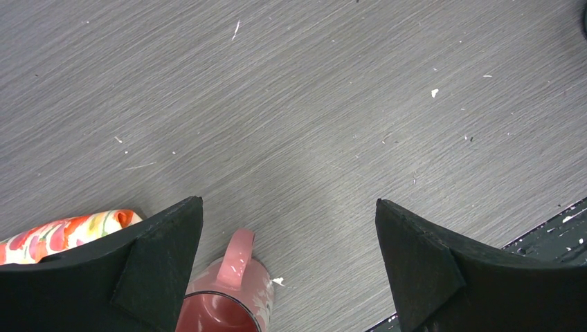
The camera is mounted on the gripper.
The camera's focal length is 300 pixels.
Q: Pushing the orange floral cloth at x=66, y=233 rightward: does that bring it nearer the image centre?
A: Yes.
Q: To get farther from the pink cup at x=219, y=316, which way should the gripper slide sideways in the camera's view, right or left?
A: Right.
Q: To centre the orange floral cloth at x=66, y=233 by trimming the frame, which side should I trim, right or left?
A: Right.
